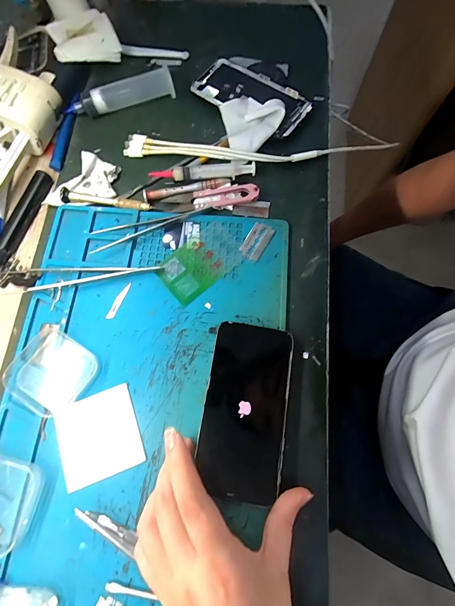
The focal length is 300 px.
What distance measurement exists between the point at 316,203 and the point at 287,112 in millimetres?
113

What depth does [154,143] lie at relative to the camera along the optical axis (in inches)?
13.69

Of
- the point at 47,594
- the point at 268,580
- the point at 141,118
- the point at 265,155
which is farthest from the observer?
the point at 141,118

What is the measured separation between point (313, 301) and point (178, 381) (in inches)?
5.83

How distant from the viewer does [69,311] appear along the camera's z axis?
29.6 cm

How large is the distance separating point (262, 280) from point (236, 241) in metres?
0.051

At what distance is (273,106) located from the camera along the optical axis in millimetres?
336

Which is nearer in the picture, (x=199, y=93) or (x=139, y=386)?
(x=139, y=386)

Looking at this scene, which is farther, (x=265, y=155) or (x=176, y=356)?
(x=265, y=155)

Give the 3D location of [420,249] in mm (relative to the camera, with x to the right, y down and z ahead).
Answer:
(715, -198, 1127)

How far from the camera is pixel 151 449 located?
0.261 meters

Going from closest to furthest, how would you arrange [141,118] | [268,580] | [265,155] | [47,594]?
1. [268,580]
2. [47,594]
3. [265,155]
4. [141,118]

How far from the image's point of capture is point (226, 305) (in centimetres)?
29.6

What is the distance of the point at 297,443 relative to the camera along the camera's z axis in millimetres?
262

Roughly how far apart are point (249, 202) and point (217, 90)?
15.3cm

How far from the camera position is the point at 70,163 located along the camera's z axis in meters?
0.351

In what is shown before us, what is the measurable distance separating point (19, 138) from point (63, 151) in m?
0.042

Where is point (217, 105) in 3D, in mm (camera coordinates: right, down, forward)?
(-12, -234, 358)

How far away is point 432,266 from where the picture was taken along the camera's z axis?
3.772ft

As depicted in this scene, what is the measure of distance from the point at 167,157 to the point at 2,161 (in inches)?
6.98

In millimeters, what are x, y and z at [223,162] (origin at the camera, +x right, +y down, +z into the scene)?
(-5, -157, 337)

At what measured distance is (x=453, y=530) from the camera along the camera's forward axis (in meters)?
0.282

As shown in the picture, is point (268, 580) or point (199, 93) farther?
point (199, 93)
